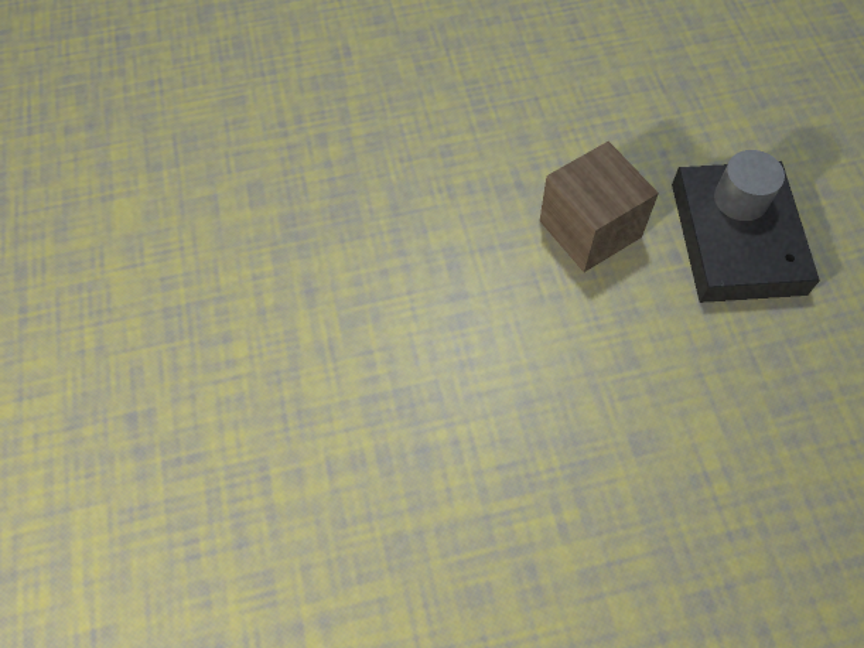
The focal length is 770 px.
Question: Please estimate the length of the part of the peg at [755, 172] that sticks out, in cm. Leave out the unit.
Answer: 2

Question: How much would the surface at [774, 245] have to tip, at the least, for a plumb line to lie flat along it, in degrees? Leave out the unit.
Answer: 90

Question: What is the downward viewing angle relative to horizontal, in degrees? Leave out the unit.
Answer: 63

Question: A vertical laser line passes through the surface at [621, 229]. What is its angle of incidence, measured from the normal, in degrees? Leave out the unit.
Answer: 90

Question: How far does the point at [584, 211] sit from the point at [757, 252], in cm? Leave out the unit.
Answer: 8

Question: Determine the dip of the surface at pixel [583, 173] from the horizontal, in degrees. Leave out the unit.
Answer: 0

